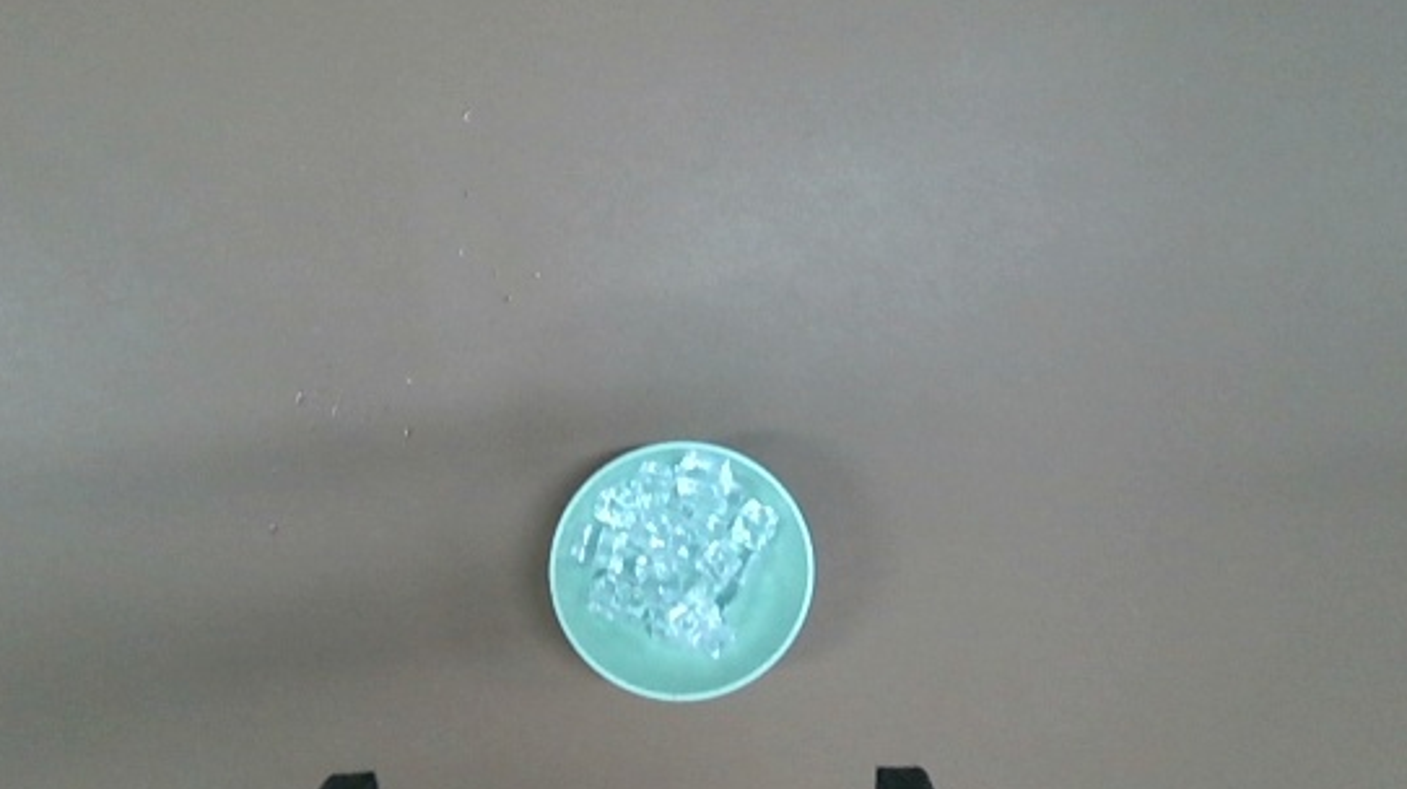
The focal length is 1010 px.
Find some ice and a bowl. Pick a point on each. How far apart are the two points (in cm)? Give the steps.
Ice: at (684, 543), depth ≈ 53.8 cm
Bowl: at (580, 613), depth ≈ 53.7 cm
Difference in the image plane ≈ 6.7 cm
Depth difference = 53.8 - 53.7 = 0.1 cm
Total distance = sqrt(difference in the image plane^2 + depth difference^2) = sqrt(6.7^2 + 0.1^2) = 6.7 cm
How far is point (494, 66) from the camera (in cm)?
52.8
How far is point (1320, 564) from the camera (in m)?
0.579
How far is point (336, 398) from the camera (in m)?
0.546
